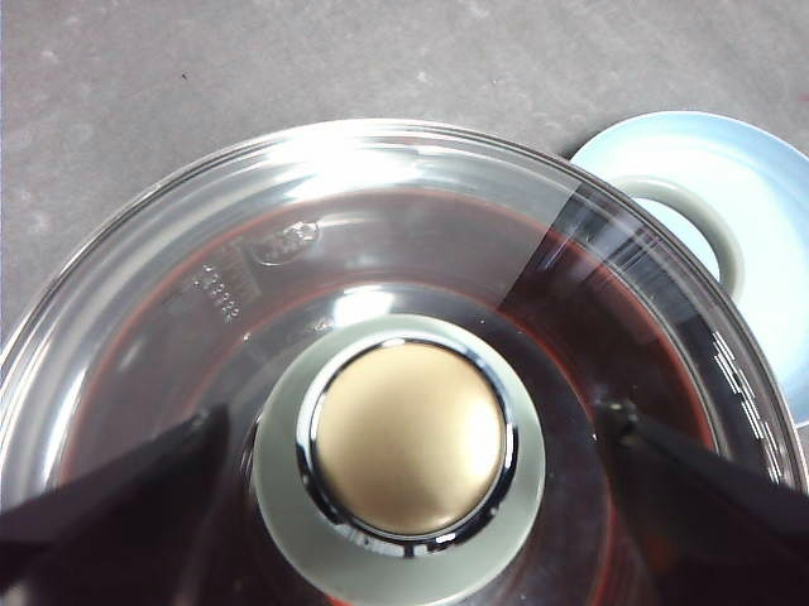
**Question:** Is the lid at [379, 253] left or right of the gripper, and by how much? [cm]
**Answer:** left: 1.4 cm

**Question:** Forward gap along the gripper's pointing direction between gripper tips and the lid at [379, 253]? [cm]
**Answer:** 10.5 cm

